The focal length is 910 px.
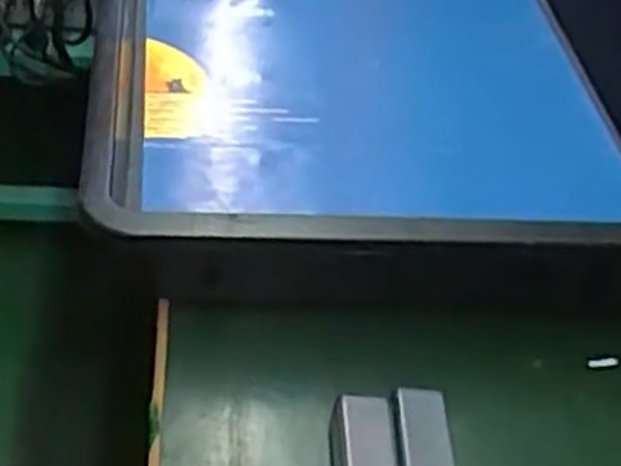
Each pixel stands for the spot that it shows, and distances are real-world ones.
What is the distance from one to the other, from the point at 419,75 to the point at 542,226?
0.798 ft

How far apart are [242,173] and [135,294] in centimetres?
85.2

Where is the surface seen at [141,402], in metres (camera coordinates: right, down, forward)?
(-0.262, 0.262, 1.387)

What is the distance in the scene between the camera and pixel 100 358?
140.8cm

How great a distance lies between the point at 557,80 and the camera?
0.667 meters

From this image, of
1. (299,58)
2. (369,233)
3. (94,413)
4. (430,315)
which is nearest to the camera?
(369,233)

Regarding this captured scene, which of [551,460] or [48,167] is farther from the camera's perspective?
[48,167]

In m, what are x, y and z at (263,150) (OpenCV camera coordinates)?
(-0.031, -0.053, 0.582)

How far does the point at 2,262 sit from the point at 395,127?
1.003 metres

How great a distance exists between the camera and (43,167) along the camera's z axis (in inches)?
56.58

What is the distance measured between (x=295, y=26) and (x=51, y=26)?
59.0 cm

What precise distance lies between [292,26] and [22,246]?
2.905 ft

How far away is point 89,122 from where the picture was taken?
1.502ft

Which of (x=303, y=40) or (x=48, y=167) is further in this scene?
(x=48, y=167)

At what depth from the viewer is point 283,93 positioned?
63.1 centimetres

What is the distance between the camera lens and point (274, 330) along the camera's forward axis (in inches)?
19.33

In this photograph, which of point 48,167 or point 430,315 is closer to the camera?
point 430,315

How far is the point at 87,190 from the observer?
0.430 metres

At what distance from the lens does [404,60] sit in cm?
68.0

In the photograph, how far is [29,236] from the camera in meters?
1.428

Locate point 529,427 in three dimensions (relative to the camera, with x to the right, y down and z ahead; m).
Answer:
(0.106, 0.095, 0.468)

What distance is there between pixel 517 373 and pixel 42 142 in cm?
111.4

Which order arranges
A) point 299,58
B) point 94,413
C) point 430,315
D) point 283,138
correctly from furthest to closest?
point 94,413 → point 299,58 → point 283,138 → point 430,315
